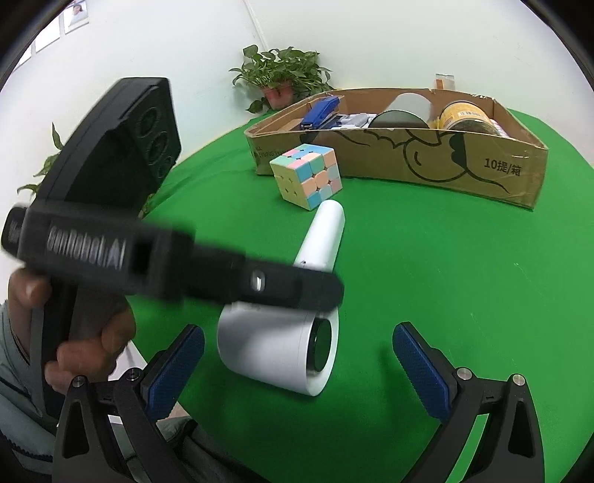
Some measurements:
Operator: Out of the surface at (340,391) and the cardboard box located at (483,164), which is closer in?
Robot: The surface at (340,391)
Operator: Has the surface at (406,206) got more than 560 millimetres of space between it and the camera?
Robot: No
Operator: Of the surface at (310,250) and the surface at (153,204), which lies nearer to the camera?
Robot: The surface at (310,250)
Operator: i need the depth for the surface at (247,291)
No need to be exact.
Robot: Approximately 90 millimetres
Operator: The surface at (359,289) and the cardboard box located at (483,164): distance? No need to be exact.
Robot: Approximately 216 millimetres
